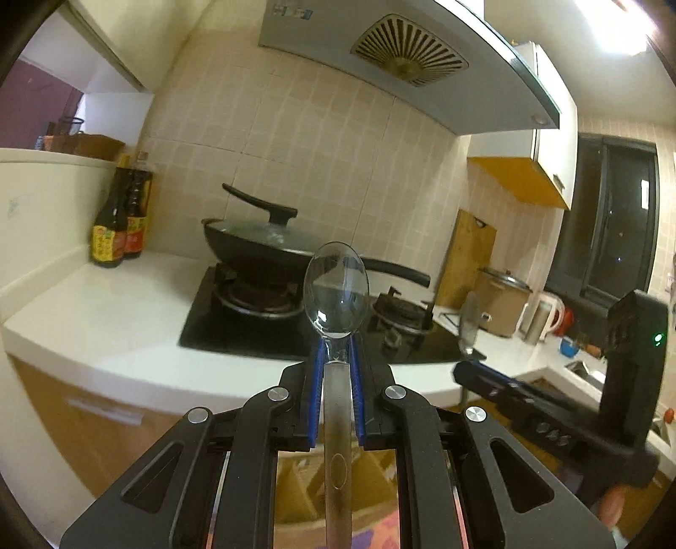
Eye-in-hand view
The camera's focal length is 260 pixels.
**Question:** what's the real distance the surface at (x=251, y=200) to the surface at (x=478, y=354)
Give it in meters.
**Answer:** The Euclidean distance from the surface at (x=251, y=200) to the surface at (x=478, y=354) measures 0.706 m.

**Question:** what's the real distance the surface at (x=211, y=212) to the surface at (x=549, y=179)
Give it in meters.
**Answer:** The Euclidean distance from the surface at (x=211, y=212) to the surface at (x=549, y=179) measures 1.285 m.

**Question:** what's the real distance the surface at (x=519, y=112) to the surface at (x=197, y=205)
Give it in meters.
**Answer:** The Euclidean distance from the surface at (x=519, y=112) to the surface at (x=197, y=205) measures 1.076 m.

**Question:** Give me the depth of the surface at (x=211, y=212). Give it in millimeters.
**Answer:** Along the camera's viewing axis, the surface at (x=211, y=212) is 732 mm out.

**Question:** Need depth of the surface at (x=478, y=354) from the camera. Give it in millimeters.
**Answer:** Looking through the camera, the surface at (x=478, y=354) is about 637 mm away.

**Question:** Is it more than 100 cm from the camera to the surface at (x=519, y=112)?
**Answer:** no

